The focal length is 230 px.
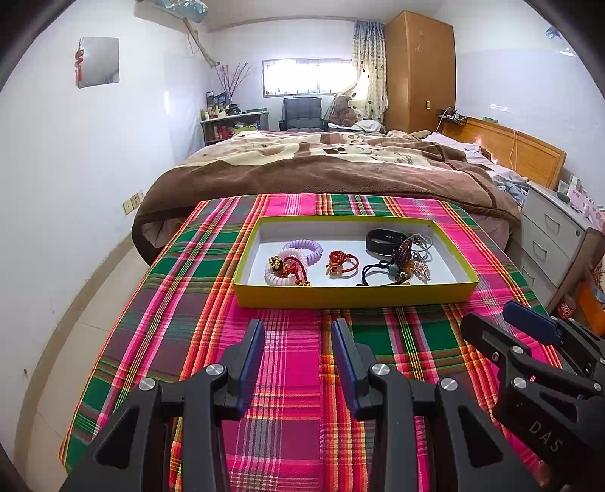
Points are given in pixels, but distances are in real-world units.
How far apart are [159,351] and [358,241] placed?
0.30 meters

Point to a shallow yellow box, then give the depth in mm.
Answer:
(352, 297), 227 mm

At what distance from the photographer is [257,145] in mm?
1105

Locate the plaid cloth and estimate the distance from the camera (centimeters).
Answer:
(287, 397), 16.7 centimeters

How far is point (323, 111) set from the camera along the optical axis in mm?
2400

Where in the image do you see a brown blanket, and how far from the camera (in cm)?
[321,167], 84.2 cm

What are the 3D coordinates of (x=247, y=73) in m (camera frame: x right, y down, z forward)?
(-0.671, -2.409, 2.130)

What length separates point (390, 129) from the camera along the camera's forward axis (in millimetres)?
2261

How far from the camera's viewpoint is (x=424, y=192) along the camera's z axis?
2.409ft

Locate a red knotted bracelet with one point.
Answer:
(340, 261)

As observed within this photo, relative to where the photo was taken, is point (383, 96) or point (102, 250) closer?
point (102, 250)

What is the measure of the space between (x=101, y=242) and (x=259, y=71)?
103.16 inches

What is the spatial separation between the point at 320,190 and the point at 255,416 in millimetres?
714

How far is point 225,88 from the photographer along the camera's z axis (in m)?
2.21

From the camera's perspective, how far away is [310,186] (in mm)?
762

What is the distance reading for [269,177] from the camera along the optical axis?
777mm

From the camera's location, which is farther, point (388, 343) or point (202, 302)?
point (202, 302)

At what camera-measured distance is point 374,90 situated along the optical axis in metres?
2.13

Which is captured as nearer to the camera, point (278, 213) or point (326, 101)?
point (278, 213)

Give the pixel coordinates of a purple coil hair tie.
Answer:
[306, 245]

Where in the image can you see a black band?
(386, 238)

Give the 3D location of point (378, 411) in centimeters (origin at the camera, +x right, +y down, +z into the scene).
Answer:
(2.6, 4.9, 6.4)

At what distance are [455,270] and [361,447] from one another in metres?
0.25
